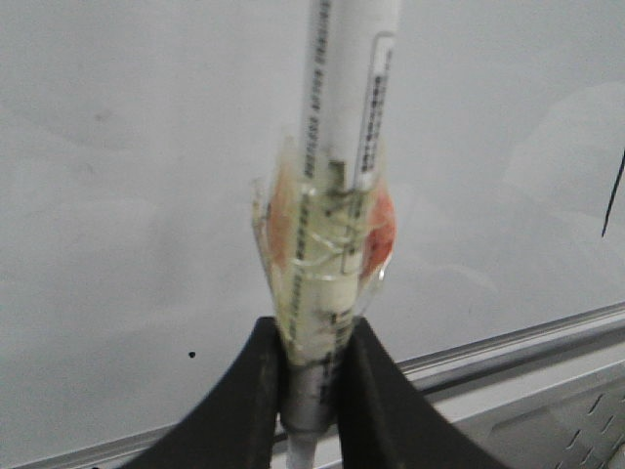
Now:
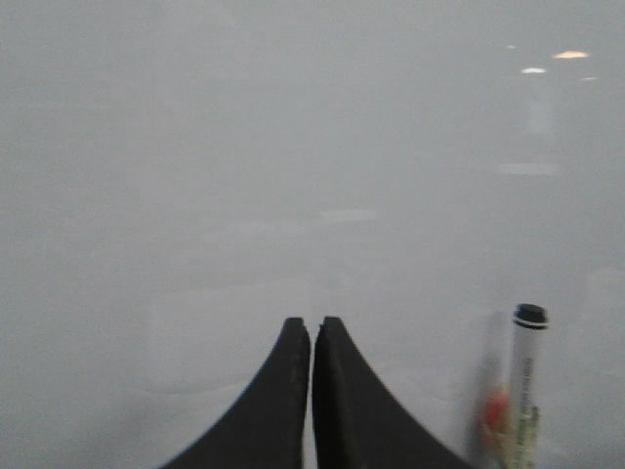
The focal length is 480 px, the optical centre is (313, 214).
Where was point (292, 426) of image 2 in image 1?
on the gripper
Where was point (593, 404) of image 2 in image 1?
[454, 257]
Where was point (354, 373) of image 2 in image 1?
on the gripper
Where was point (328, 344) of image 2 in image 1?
on the gripper
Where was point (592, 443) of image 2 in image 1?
[445, 310]
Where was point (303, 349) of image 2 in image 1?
on the gripper
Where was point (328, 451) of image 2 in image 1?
on the gripper
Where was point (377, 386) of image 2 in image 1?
on the gripper
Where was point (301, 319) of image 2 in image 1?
on the gripper
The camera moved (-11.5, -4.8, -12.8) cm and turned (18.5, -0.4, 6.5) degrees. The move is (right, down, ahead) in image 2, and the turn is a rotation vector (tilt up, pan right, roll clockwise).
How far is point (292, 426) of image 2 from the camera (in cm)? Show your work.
Same point in image 1: it moves with the camera, so can't triangulate
Estimated depth ~ 7.0 cm
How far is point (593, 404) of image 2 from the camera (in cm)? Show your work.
Same point in image 1: (454, 257)
Lens distortion: small
Corrected for the turn = (454, 257) rotated by (-18.5, 0.4, -6.5) degrees = (483, 405)
Disparity in x = 483 - 593 = -110 px
Pixels from centre = 483 - 313 = 170 px
Depth = (focal length * move right - pixels from centre * move ahead) / disparity = (480 * (-11.5) - 170 * (-12.8)) / (-110) = (-5520 - (-2176)) / (-110) = -3344 / (-110) = 30.4 cm
